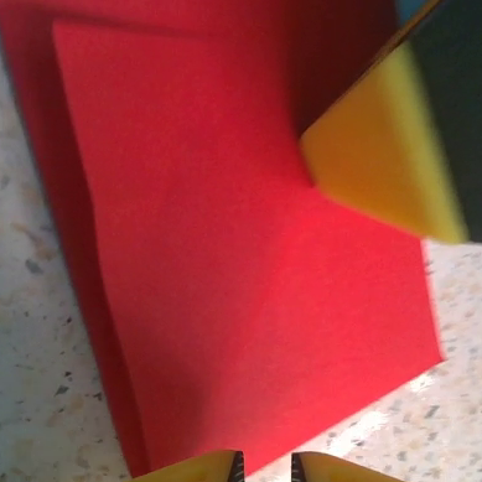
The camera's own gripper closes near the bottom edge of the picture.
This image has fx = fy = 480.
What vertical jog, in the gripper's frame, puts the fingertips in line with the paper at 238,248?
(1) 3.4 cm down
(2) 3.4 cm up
(2) 3.4 cm up
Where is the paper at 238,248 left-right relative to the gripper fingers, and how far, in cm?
0.7 cm left.
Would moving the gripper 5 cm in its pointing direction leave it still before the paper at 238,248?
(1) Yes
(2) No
(2) No
